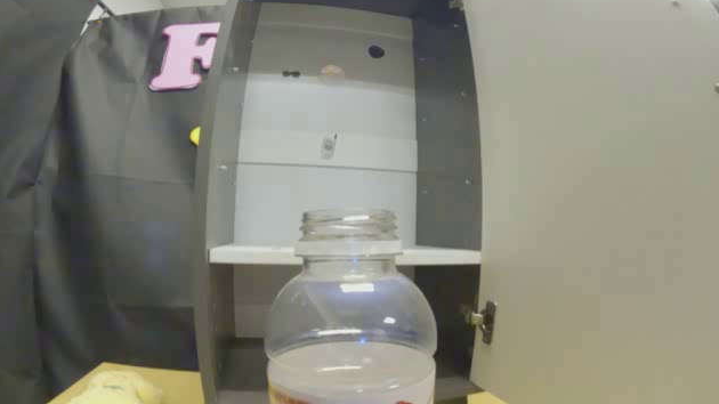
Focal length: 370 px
Q: The white shelf near x=253, y=255 and the grey cabinet near x=345, y=162: distance (mm)? No need to be exact. Just the number.
A: 392
Q: The white shelf near x=253, y=255 nearer to the lens than the grey cabinet near x=345, y=162? Answer yes or no.
A: Yes
Q: Kindly provide the distance between the spot at x=372, y=297 and the spot at x=493, y=211. Measure in mm. No need to be exact. Just the number.
A: 384
Q: How far is the spot at x=113, y=83 from me, looking through this camera (mm)? No need to be exact. Just the number.
A: 1006
Q: the depth at the spot at x=372, y=297 (mm)? No need to be exact. Just the number.
A: 113
Q: Depth reading at the spot at x=493, y=211 (mm)? No need to be exact. Just the number.
A: 456
